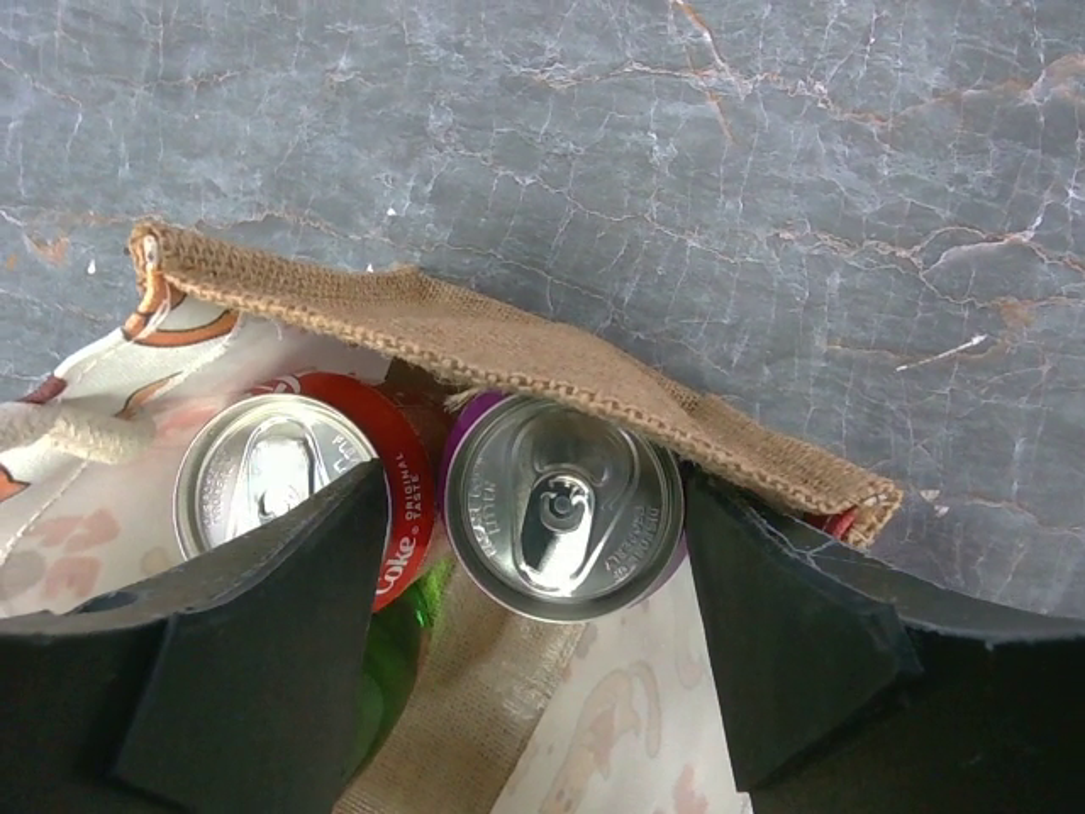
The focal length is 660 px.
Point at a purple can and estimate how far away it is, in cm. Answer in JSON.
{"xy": [563, 507], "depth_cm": 14.9}
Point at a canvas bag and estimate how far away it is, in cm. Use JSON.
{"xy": [495, 665], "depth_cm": 26.8}
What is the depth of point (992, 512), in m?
0.246
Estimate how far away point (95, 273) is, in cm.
27.8
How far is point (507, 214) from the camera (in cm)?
25.7
